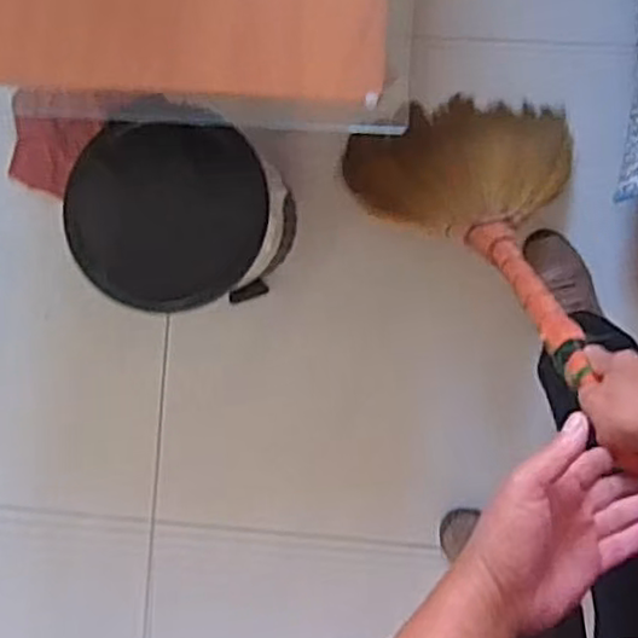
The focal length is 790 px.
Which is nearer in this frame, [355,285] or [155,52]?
[155,52]

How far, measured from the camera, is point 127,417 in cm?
130.4

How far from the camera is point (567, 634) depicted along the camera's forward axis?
0.737m

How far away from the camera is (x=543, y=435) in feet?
3.711

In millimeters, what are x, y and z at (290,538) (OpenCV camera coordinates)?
(-40, 338, 1315)

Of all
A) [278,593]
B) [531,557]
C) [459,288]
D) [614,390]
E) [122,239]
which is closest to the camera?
[531,557]

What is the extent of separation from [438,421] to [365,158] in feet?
1.361

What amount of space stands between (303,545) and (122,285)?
0.549 meters

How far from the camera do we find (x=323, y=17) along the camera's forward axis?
0.756 meters

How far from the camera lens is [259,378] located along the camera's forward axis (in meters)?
1.294

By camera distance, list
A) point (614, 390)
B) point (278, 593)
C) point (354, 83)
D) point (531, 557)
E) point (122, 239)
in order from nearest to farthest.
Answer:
point (531, 557) < point (614, 390) < point (354, 83) < point (122, 239) < point (278, 593)

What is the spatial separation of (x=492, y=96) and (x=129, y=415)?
0.749 meters

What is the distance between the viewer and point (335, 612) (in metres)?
1.310

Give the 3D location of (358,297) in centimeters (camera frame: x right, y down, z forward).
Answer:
(6.3, -3.5, 124.3)

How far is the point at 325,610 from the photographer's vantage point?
4.321 ft

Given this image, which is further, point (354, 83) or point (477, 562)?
point (354, 83)

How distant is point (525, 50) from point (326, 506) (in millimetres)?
772

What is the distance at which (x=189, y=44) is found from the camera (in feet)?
2.568

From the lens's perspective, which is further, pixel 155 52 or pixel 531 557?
pixel 155 52

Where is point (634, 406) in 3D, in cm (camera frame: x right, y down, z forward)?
(20.8, 5.7, 51.6)

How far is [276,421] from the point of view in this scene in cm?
130.3

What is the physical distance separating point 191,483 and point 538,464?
0.914 metres

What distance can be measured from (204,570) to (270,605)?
116 millimetres
